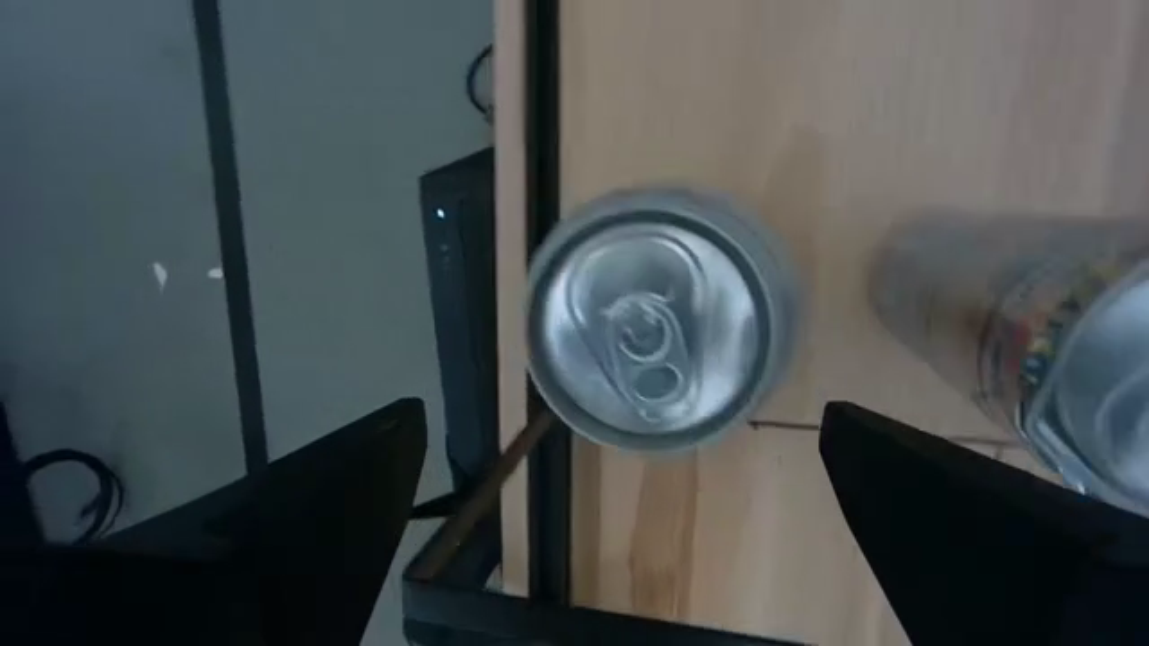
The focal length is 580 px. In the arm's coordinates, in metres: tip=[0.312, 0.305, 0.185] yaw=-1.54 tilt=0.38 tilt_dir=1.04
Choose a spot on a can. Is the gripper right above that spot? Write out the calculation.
Can: pixel (650, 318)
Going straight down, the gripper lands at: (652, 403)
Error right in the image ≈ 0.000 m
Error up in the image ≈ 0.019 m
Image right, in the arm's axes = (cos(yaw), sin(yaw)) = (cos(-1.54), sin(-1.54)) = (0.031, -1.000)
Image up, in the arm's axes = (-sin(yaw), cos(yaw)) = (1.000, 0.031)
Move = error right * image right + error up * image up = 0.000 * (0.031, -1.000) + 0.019 * (1.000, 0.031) = (0.019, 0.001) m
Target = tip + move = (0.312, 0.305) + (0.019, 0.001) = (0.331, 0.306) m
Length of the move = sqrt(0.019^2 + 0.001^2) = 0.019 m
Lined up (within 0.02 m)? 0.019 < 0.02, so yes
